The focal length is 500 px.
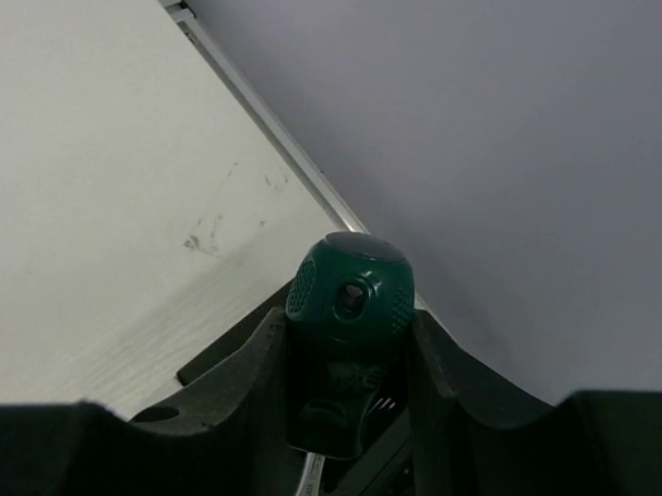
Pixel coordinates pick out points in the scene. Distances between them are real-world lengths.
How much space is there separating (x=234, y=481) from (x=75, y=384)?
28.9cm

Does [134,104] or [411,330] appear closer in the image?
[411,330]

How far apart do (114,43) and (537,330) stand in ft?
1.32

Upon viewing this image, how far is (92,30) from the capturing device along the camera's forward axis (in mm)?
398

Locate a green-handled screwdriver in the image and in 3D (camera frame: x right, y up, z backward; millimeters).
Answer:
(350,298), at (5, -13, -126)

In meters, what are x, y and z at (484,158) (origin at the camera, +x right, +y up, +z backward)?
(0.101, 0.059, -0.321)

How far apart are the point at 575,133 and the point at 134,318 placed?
0.30m

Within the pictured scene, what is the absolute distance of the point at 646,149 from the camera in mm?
243

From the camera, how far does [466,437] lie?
0.07m

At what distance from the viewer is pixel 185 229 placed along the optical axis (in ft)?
1.21

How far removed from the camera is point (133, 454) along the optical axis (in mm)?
45

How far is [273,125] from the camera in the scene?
1.465ft

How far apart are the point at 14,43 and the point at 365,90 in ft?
0.86

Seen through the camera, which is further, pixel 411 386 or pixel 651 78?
pixel 651 78

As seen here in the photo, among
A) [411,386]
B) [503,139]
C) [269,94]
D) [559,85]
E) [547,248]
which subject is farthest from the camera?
[269,94]

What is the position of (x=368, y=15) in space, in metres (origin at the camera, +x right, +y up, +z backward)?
(0.025, 0.156, -0.329)

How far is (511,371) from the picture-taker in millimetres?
421

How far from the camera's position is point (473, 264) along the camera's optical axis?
385 mm
